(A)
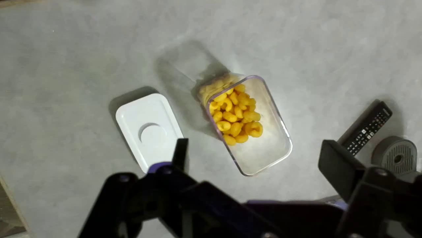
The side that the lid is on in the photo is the left.
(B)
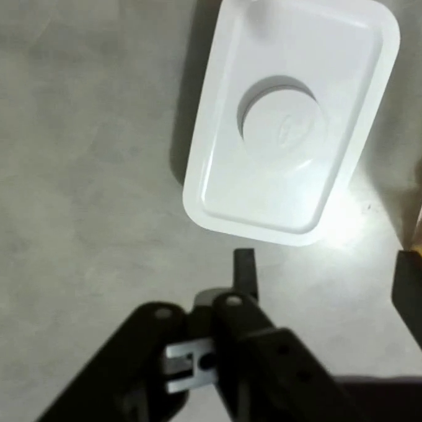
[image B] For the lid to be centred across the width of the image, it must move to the left.
